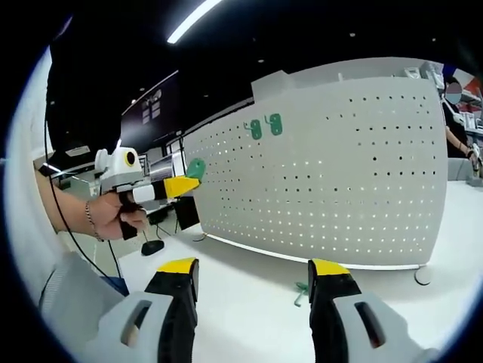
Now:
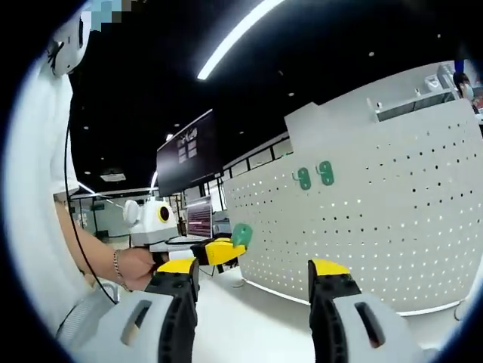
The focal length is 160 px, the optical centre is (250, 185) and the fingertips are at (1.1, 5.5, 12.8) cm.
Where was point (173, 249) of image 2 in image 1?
[137, 186]
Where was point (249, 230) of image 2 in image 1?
[202, 164]
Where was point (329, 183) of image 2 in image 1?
[278, 133]
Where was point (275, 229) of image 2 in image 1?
[230, 185]
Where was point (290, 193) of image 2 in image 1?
[242, 143]
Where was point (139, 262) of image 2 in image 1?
[108, 206]
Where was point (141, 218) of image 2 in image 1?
[110, 164]
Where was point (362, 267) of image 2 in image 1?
[323, 225]
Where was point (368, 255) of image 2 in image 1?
[328, 214]
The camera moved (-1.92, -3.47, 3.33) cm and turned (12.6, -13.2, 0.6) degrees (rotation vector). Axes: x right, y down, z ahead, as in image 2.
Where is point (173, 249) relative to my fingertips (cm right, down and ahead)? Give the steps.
Match in image 1: (137, 186)
Lens distortion: too large to triangulate
Estimated depth ≈ 17.4 cm
Right of the camera ≈ -9.7 cm
Down from the camera ≈ 8.0 cm
From the fingertips = (right, down, depth) − fingertips = (-9.7, 8.0, 17.4) − (1.1, 5.5, 12.8) = (-10.8, 2.5, 4.6) cm
Between the fingers? no
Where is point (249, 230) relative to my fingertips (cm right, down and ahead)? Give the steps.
Match in image 1: (202, 164)
Lens distortion: small
Corrected for the turn = (202, 164) rotated by (-12.6, 13.2, -0.6) degrees = (240, 200)
Parallax in y = 200 − 230 = -30 px
Pixels from centre = 200 − 185 = 15 px
Depth = (focal length × move down − pixels from centre × move ahead) / parallax = (160 × (-3.47) − 15 × 3.33) / (-30) = (-555.2 − 49.95) / (-30) = -605.15 / (-30) = 20.2 cm
Right of the camera = (x − centre x) × depth / focal length = (249 − 250) × 20.2 / 160 = -0.1 cm
Down from the camera = (y − centre y) × depth / focal length = (230 − 185) × 20.2 / 160 = 5.7 cm
From the fingertips = (right, down, depth) − fingertips = (-0.1, 5.7, 20.2) − (1.1, 5.5, 12.8) = (-1.2, 0.2, 7.4) cm
Between the fingers? no
